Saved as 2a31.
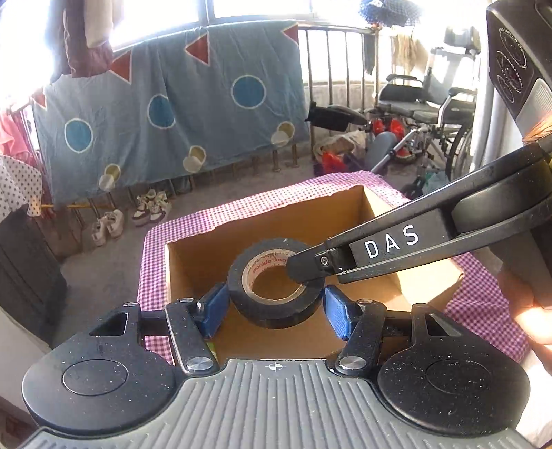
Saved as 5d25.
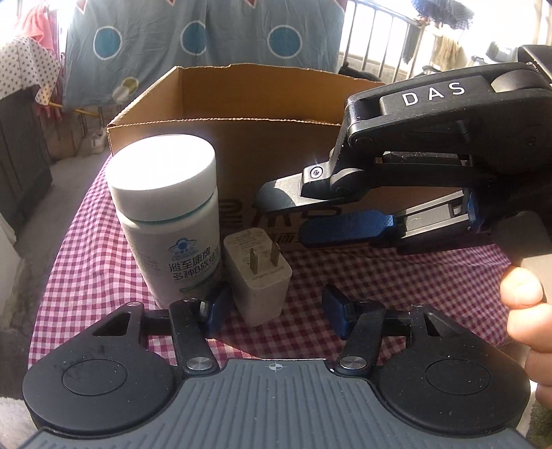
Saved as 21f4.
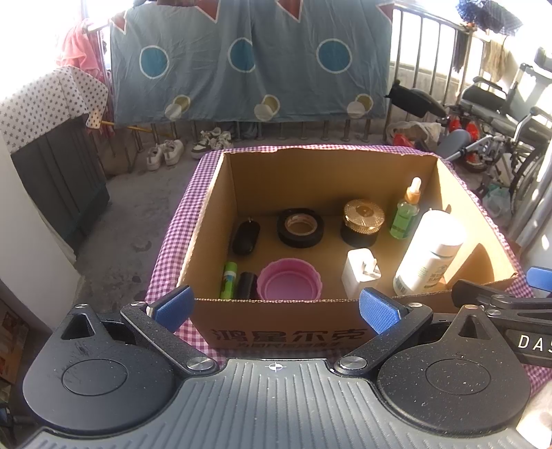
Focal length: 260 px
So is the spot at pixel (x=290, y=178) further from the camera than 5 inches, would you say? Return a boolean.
true
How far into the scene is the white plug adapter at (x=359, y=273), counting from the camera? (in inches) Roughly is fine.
10 inches
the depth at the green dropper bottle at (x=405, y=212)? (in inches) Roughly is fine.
12 inches
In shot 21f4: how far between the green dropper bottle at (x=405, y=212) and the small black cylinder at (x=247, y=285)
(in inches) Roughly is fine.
8 inches
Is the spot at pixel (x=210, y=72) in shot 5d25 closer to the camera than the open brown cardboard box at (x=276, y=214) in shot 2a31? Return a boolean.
true
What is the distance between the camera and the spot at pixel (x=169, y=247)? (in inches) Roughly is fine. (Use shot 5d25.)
4 inches
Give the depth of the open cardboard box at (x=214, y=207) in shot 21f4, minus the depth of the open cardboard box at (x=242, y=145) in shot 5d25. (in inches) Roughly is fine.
5 inches
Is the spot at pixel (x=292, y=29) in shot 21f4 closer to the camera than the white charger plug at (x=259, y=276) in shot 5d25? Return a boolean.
false
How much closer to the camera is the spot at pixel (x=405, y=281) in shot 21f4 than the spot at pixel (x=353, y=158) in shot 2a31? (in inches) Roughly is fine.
32 inches
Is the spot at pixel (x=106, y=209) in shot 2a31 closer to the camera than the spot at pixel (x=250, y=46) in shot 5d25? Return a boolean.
false
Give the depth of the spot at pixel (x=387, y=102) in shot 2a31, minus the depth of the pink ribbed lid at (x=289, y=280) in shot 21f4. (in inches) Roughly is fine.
36 inches
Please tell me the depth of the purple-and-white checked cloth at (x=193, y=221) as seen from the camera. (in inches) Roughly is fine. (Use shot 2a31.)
20 inches
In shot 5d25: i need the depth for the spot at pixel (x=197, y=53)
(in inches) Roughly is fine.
44 inches
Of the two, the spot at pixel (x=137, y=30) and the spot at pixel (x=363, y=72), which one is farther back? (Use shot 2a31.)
the spot at pixel (x=363, y=72)
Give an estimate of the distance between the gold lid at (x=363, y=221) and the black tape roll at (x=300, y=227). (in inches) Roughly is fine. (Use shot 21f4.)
3 inches
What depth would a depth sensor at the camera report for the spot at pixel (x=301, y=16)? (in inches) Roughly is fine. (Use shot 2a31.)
50 inches
